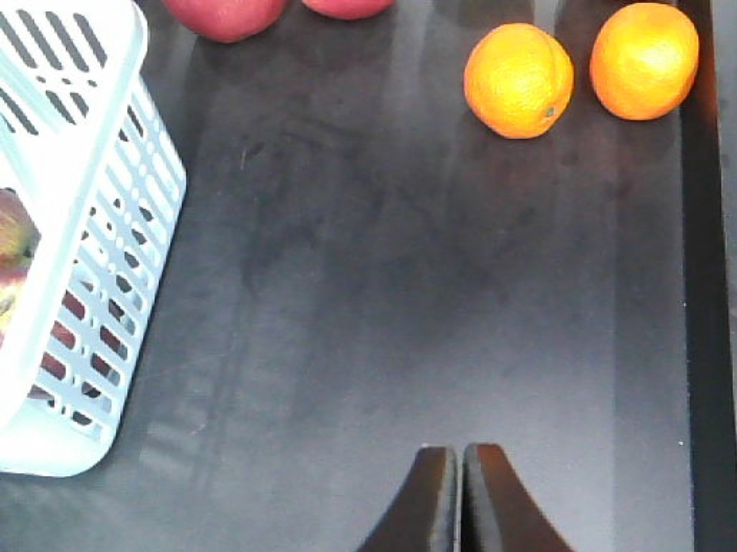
How much must you move, and which ways, to put your fingers on the basket? Left by 6.7 inches, up by 0.7 inches, forward by 9.7 inches.
